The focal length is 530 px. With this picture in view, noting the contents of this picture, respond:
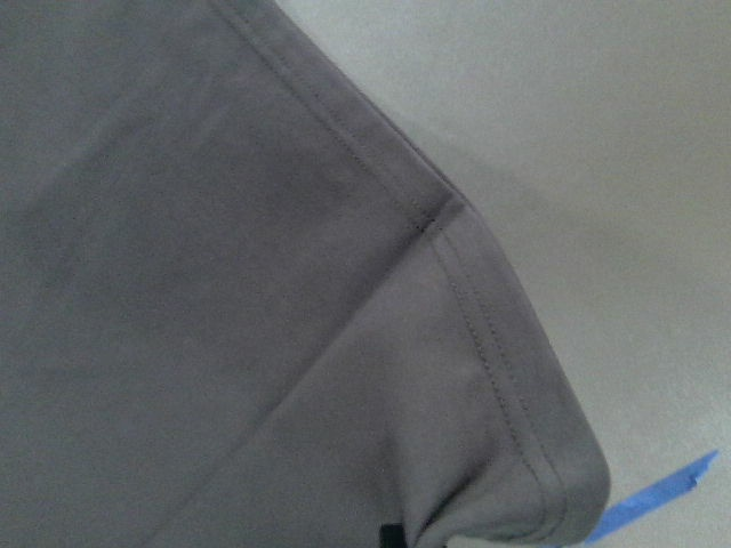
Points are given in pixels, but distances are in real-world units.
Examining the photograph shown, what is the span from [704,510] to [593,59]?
0.196 m

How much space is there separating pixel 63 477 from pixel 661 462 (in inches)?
10.44

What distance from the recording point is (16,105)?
255 mm

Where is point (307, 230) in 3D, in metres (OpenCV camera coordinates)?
(-0.027, -0.019, 0.237)

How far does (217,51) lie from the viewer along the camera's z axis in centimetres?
24.5

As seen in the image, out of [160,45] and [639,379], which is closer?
[639,379]

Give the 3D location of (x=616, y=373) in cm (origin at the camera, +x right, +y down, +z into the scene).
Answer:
(10.6, 4.3, 22.5)

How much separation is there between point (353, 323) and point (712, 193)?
0.517 feet

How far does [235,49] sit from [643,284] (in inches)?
8.22

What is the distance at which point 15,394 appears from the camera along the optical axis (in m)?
0.248

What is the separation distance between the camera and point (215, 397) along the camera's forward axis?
0.771 ft

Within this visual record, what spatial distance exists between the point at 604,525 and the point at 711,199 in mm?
146

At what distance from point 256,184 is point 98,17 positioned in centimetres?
11.3

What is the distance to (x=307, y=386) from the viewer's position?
0.228 m

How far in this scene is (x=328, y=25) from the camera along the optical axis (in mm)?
237

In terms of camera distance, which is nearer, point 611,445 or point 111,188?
point 611,445

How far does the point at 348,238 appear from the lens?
0.767 ft

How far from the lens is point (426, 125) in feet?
0.762

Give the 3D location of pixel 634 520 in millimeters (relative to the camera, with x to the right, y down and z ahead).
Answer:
(115, 106, 226)

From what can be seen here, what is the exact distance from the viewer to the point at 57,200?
25.2cm

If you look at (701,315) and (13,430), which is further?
(13,430)
